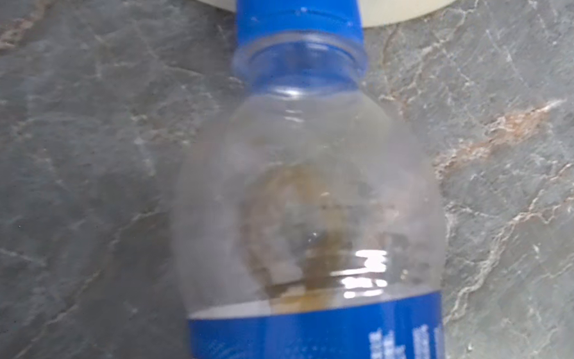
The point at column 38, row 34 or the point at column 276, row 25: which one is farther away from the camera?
Measured from the camera, the farther of the point at column 38, row 34 and the point at column 276, row 25 is the point at column 38, row 34.
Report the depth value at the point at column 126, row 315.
The z-distance from the camera to the point at column 126, row 315 is 12.5 cm.
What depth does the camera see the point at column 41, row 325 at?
The point at column 41, row 325 lies at roughly 12.2 cm from the camera.
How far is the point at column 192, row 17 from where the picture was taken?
The camera sees the point at column 192, row 17 at a depth of 13.9 cm.
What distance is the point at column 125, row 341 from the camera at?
The z-distance from the camera to the point at column 125, row 341 is 12.4 cm.
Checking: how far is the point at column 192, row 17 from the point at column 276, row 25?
The distance from the point at column 192, row 17 to the point at column 276, row 25 is 4.5 cm.
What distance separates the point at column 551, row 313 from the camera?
The estimated depth of the point at column 551, row 313 from the camera is 14.3 cm.
